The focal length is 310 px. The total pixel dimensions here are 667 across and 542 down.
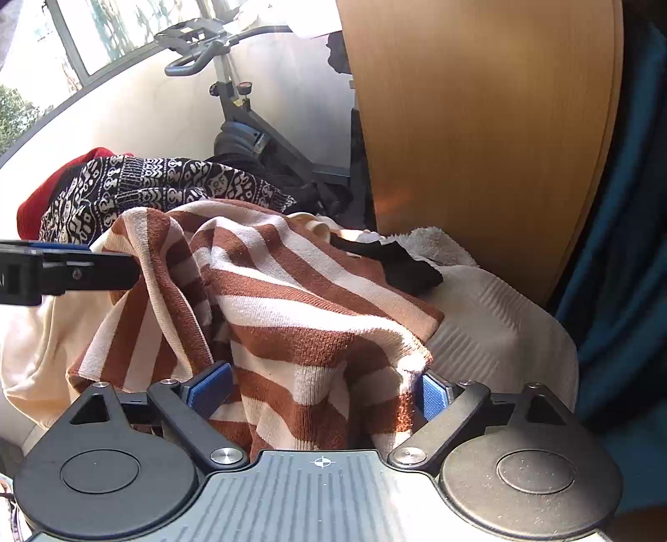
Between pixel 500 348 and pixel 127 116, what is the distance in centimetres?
148.2

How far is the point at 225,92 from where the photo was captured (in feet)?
3.023

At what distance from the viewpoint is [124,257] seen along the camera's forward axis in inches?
6.38

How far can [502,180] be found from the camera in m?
0.301

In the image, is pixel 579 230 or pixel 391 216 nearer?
pixel 579 230

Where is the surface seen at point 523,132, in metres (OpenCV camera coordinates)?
(0.211, -0.162, 0.240)

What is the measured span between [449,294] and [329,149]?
45.87 inches

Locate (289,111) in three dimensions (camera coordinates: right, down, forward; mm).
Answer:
(-126, -787, 1219)

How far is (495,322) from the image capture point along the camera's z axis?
259mm

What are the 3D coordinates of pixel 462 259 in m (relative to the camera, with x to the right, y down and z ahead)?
(0.184, -0.037, 0.368)

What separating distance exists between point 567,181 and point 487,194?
10.8cm

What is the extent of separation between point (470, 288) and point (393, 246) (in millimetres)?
97

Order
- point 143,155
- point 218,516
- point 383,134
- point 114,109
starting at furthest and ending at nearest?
point 143,155 > point 114,109 > point 383,134 > point 218,516

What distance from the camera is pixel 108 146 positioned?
1.008 meters

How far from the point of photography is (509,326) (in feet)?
0.846

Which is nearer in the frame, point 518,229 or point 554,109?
point 554,109

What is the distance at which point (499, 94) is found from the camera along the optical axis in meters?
0.229

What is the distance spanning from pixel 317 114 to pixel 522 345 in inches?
47.91

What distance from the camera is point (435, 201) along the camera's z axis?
15.69 inches

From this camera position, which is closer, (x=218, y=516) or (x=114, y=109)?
(x=218, y=516)

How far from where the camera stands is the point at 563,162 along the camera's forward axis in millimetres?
228

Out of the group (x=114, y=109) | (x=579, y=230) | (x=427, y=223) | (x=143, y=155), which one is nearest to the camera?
(x=579, y=230)

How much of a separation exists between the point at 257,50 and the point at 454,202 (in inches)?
48.06
